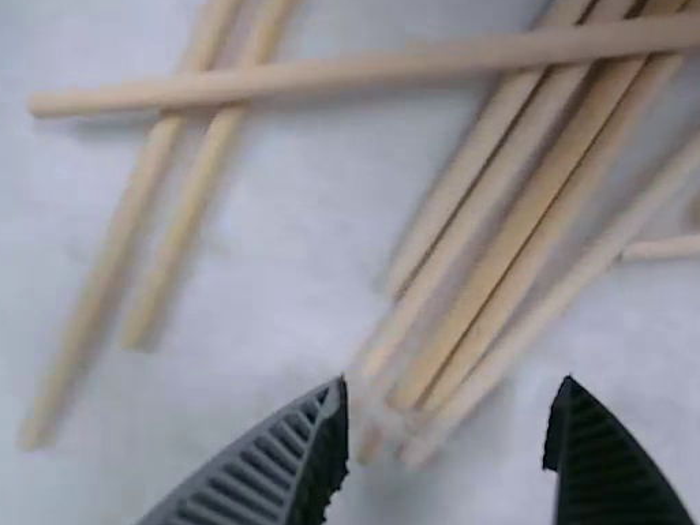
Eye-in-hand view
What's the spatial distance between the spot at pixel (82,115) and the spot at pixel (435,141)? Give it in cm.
6.7 centimeters
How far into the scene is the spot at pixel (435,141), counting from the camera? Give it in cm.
12.1 centimeters
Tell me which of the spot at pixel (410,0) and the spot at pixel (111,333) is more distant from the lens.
the spot at pixel (111,333)
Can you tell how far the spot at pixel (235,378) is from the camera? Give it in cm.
14.1 centimeters
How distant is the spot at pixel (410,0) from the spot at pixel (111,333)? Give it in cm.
9.3 centimeters
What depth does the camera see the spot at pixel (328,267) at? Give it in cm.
13.2 centimeters
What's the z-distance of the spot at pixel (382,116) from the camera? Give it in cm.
11.9 centimeters
